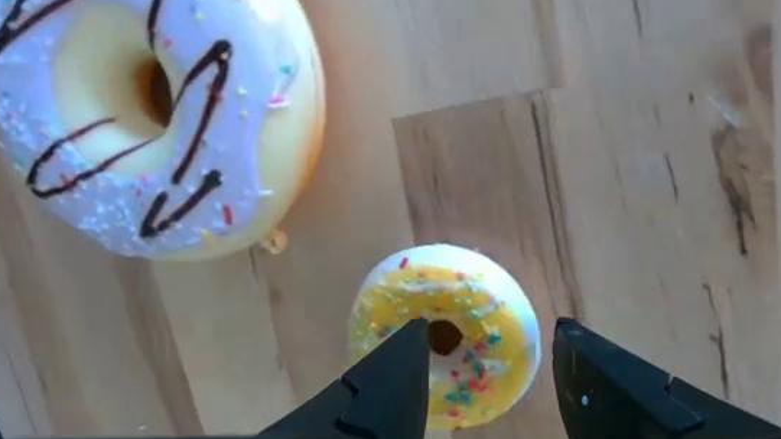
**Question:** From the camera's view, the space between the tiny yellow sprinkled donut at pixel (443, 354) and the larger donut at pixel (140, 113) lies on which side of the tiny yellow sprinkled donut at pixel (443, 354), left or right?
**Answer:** left

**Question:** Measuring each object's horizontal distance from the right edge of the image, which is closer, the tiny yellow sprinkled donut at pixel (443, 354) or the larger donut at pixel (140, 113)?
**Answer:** the tiny yellow sprinkled donut

